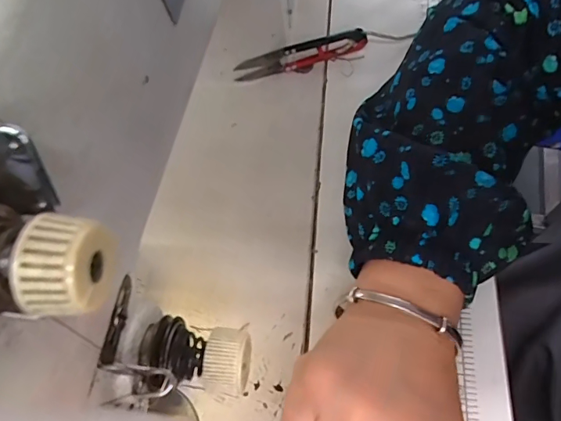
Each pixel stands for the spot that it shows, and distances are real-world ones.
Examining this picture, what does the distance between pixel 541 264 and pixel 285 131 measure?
305mm

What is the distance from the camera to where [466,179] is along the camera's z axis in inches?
8.38

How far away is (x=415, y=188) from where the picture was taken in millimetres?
225

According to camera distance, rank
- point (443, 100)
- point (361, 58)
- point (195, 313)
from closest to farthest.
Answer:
point (443, 100)
point (195, 313)
point (361, 58)

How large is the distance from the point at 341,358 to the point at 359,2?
30.4 centimetres

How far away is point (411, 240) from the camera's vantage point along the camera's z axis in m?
0.223

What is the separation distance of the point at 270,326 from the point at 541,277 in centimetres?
31.6

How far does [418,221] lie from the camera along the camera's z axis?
0.222m

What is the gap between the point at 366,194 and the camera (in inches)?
9.53

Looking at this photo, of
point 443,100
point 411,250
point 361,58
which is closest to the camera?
point 411,250

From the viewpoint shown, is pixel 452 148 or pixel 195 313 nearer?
pixel 452 148

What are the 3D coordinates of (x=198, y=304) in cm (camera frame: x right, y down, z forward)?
(-5.1, 5.8, 27.7)

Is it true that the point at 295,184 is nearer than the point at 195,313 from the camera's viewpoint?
No

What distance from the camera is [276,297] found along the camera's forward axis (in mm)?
277

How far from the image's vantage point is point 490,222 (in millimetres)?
222

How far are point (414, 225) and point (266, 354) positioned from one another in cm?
11.5

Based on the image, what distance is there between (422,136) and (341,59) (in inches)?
5.36

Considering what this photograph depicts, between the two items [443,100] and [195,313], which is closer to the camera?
[443,100]

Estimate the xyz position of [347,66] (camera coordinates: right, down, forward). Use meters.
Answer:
(0.052, -0.113, 0.348)

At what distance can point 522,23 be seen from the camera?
24.4 centimetres

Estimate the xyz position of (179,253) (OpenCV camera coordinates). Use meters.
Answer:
(-0.067, 0.028, 0.294)

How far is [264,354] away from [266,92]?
0.629ft

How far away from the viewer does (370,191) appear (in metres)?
0.239
